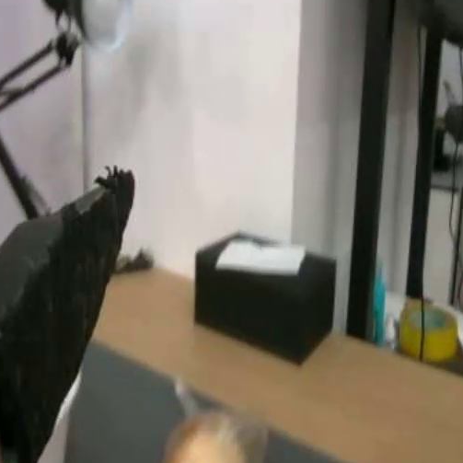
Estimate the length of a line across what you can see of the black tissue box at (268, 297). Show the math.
Physical size ≈ 22.6 cm
Edge pixels: (195, 275), (332, 316)
Size in pixels = √((332 - 195)² + (316 - 275)²) = 143 px
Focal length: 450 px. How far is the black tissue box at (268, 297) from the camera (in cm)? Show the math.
Distance = focal length · physical size / size in pixels = 450 · 22.6 / 143 = 71.1 cm
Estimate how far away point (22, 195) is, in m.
0.826
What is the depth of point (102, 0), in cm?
72.9
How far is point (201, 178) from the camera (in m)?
0.865
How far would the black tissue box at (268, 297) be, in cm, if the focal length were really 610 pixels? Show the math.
Distance = focal length · physical size / size in pixels = 610 · 22.6 / 143 = 96.4 cm
